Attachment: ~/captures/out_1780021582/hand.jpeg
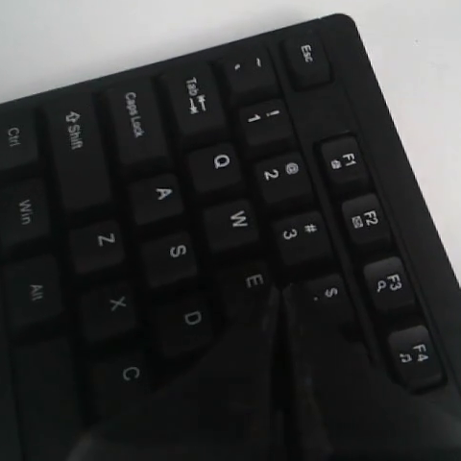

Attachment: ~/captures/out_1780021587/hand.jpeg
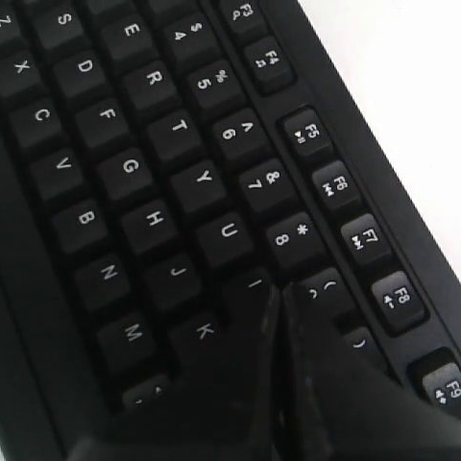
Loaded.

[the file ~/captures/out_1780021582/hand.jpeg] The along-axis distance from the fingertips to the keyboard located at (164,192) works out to 35 millimetres.
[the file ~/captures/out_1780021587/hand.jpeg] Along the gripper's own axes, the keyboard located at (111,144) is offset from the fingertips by 53 millimetres to the left, 40 millimetres up and 51 millimetres forward.
